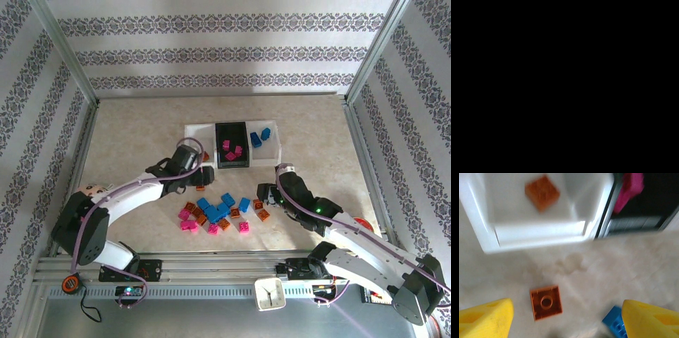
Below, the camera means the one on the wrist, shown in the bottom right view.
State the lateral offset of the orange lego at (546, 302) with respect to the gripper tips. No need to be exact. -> Left by 1 in.
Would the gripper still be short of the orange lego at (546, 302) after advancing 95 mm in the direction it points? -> No.
